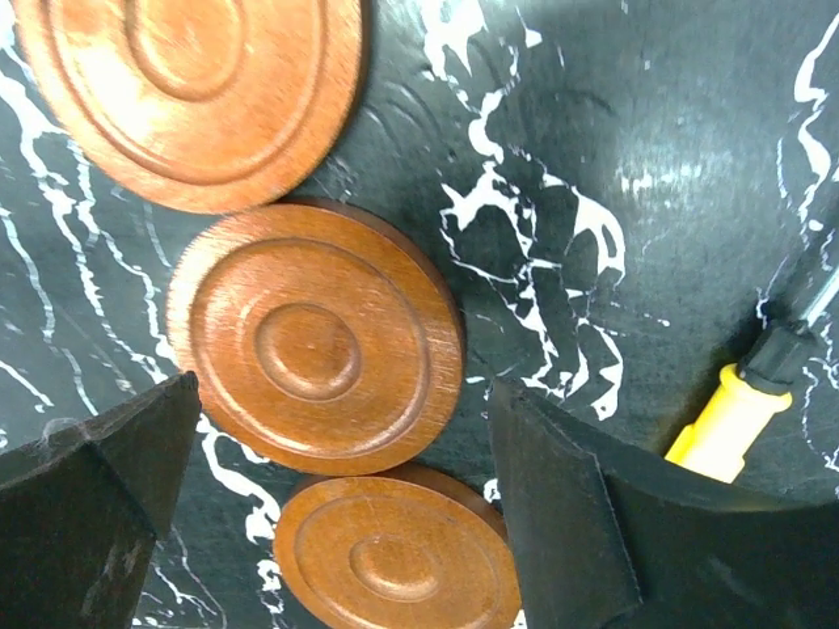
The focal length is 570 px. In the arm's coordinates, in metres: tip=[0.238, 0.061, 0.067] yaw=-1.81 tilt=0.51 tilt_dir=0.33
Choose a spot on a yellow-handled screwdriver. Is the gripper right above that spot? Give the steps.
Yellow-handled screwdriver: pixel (750, 396)
Spot straight below the gripper: (382, 314)
Error right in the picture: about 0.112 m
Error up in the picture: about -0.010 m
Picture right, in the arm's axes = (cos(yaw), sin(yaw)) = (cos(-1.81), sin(-1.81)) = (-0.237, -0.972)
Picture up, in the arm's axes = (-sin(yaw), cos(yaw)) = (0.972, -0.237)
Move = error right * picture right + error up * picture up = 0.112 * (-0.237, -0.972) + (-0.010) * (0.972, -0.237) = (-0.036, -0.106) m
Target = tip + move = (0.238, 0.061) + (-0.036, -0.106) = (0.202, -0.045) m
Distance to move = sqrt((-0.036)^2 + (-0.106)^2) = 0.112 m
Lined up (within 0.02 m)? 0.112 >= 0.02, so no
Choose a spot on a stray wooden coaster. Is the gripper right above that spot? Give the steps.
Stray wooden coaster: pixel (315, 317)
Spot straight below the gripper: (382, 314)
Error right in the picture: about -0.024 m
Error up in the picture: about -0.006 m
Picture right, in the arm's axes = (cos(yaw), sin(yaw)) = (cos(-1.81), sin(-1.81)) = (-0.237, -0.972)
Picture up, in the arm's axes = (-sin(yaw), cos(yaw)) = (0.972, -0.237)
Move = error right * picture right + error up * picture up = -0.024 * (-0.237, -0.972) + (-0.006) * (0.972, -0.237) = (0.000, 0.025) m
Target = tip + move = (0.238, 0.061) + (0.000, 0.025) = (0.238, 0.086) m
Distance to move = sqrt(0.000^2 + 0.025^2) = 0.025 m
Lined up (within 0.02 m)? 0.025 >= 0.02, so no
